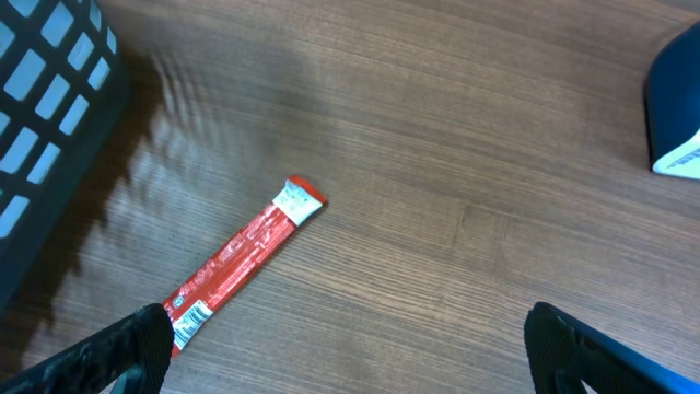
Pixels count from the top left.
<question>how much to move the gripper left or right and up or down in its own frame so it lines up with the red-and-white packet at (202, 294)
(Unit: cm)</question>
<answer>Left by 10.2 cm and down by 9.6 cm</answer>
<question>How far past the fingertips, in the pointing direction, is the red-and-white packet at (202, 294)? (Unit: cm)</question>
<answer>11.9 cm</answer>
